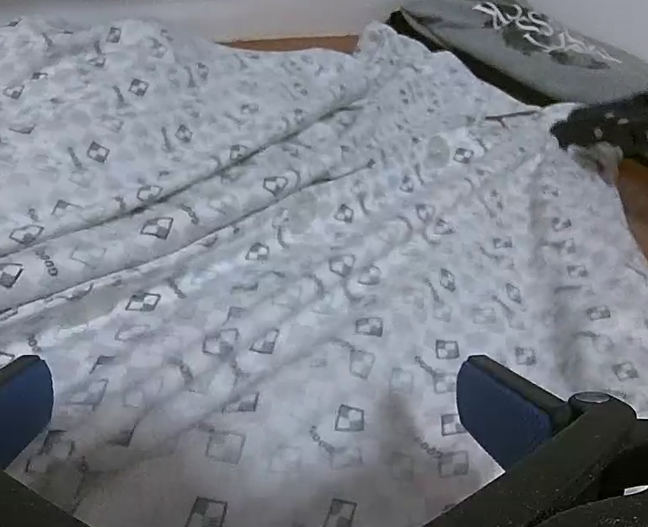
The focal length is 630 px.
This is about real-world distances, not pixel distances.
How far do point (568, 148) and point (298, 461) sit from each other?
0.313 metres

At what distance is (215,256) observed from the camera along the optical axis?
0.751 ft

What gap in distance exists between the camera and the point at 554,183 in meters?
0.354

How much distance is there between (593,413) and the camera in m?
0.095

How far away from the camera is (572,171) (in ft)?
1.216

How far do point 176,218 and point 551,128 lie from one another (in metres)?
0.289

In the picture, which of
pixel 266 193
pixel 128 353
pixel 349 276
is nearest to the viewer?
pixel 128 353

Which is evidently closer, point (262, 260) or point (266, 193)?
point (262, 260)

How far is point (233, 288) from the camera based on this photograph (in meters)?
0.217

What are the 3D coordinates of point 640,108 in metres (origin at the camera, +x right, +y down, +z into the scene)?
(0.206, -0.094, 0.361)

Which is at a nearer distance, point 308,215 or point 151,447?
point 151,447

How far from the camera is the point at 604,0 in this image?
0.768 metres

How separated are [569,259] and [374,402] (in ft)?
0.479

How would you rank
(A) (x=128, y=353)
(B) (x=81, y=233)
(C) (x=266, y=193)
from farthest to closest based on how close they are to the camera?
(C) (x=266, y=193) → (B) (x=81, y=233) → (A) (x=128, y=353)

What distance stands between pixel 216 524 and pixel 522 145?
33.0cm

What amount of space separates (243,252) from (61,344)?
8.5cm

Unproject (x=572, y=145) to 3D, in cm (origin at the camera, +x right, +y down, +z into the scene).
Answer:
(16.6, -7.5, 39.2)

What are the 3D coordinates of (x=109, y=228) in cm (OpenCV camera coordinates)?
(-7.8, -1.2, 22.2)

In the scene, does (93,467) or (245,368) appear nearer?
(93,467)

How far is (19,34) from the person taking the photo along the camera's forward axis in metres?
0.311

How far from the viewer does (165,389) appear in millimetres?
173

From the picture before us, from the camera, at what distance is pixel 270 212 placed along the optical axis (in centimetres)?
26.5

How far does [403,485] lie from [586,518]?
107mm
